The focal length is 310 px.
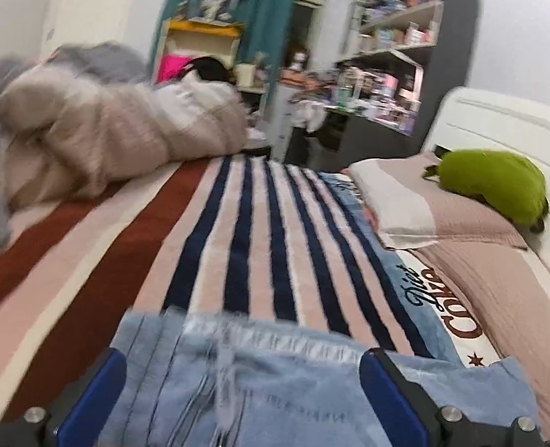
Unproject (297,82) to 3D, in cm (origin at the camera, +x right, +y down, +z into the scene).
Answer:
(23.1, -132.2, 262.0)

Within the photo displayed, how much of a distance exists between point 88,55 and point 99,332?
2.256ft

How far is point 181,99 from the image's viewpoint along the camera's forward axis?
0.78m

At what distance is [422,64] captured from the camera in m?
1.39

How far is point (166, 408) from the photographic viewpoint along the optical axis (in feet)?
0.55

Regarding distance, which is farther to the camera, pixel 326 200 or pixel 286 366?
pixel 326 200

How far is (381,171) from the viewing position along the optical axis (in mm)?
1041

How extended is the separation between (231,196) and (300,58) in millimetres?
2409

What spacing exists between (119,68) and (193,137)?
0.935 ft

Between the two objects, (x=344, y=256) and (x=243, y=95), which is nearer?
(x=344, y=256)

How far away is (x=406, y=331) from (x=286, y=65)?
2740mm

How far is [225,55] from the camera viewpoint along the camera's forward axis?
2327mm

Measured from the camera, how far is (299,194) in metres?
0.88

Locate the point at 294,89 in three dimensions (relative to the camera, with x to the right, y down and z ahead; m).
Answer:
(0.206, -1.260, 2.649)

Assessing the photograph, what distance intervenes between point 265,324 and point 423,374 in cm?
21.8

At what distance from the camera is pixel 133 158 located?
587mm

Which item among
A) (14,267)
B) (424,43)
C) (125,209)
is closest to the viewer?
(14,267)

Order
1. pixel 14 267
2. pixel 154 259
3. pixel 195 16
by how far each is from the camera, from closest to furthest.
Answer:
pixel 14 267
pixel 154 259
pixel 195 16

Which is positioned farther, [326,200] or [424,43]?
[424,43]

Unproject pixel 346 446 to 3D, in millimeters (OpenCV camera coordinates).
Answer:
(61, 169, 185)

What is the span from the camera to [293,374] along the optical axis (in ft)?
0.81

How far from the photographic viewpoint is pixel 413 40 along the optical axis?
134.9 centimetres

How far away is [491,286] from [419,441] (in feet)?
1.91
